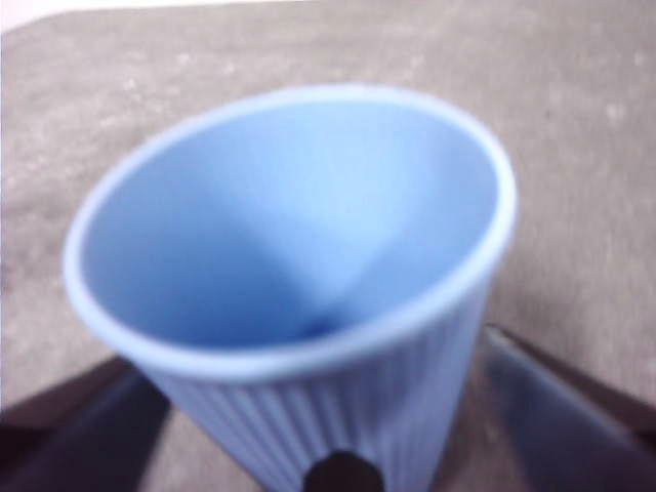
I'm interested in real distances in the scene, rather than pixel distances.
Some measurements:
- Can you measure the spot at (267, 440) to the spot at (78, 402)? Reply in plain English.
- distance from the spot at (267, 440) to the spot at (78, 402) is roughly 36 mm
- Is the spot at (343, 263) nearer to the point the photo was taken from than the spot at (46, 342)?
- Yes
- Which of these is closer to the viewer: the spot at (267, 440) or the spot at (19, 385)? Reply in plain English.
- Measured from the camera, the closer of the spot at (267, 440) and the spot at (19, 385) is the spot at (267, 440).
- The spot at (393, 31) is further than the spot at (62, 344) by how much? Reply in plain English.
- The spot at (393, 31) sits deeper in the scene than the spot at (62, 344), by 277 mm.
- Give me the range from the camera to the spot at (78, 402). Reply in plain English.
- The scene depth at the spot at (78, 402) is 85 mm.
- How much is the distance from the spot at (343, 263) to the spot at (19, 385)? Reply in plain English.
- Going straight from the spot at (343, 263) to the spot at (19, 385) covers 166 mm.
